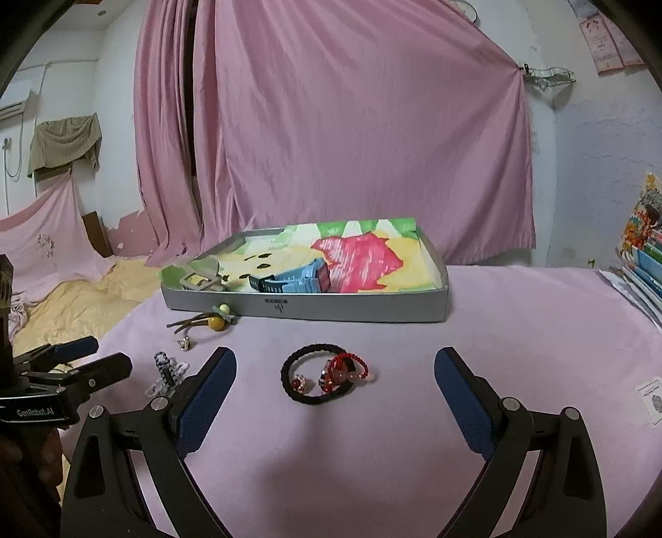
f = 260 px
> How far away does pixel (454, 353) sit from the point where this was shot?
Pixel (454, 353) lies at roughly 9.8 centimeters from the camera.
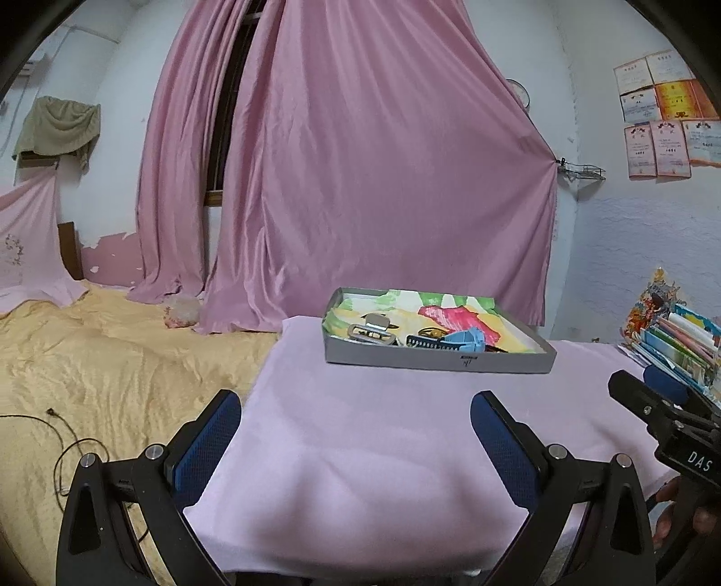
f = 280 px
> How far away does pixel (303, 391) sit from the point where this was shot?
Pixel (303, 391) lies at roughly 27.7 centimeters from the camera.
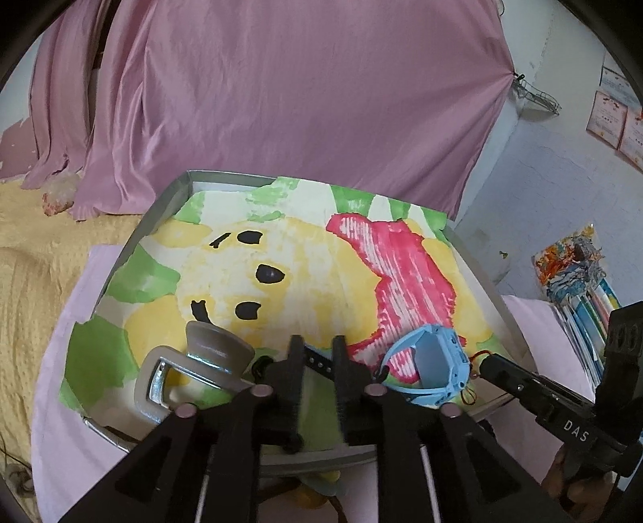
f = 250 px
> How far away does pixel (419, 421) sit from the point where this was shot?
Pixel (419, 421) lies at roughly 6.6 centimeters from the camera.
